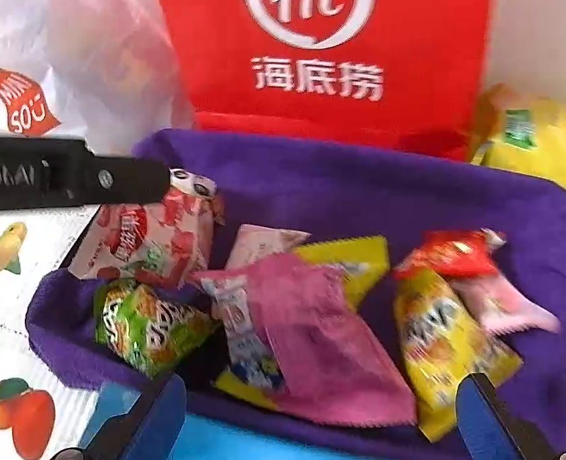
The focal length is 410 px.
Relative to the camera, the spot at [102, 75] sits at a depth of 12 inches.
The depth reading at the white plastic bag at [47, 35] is 10 inches.
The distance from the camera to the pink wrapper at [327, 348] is 7 inches.
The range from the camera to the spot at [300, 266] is 8 inches.
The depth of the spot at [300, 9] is 9 inches.
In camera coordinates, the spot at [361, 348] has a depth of 7 inches.
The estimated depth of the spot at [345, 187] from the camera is 12 inches.
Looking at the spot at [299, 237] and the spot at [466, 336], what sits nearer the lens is the spot at [466, 336].
